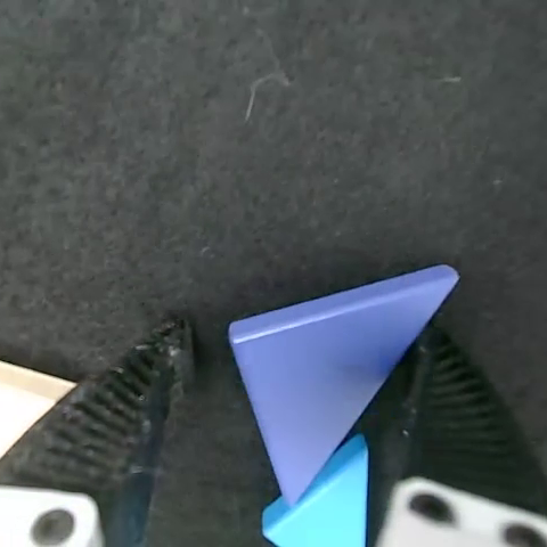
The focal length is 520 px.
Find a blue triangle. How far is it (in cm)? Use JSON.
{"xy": [318, 358], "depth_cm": 10.9}
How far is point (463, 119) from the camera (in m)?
0.102
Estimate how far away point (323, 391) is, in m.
0.112
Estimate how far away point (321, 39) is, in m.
0.097
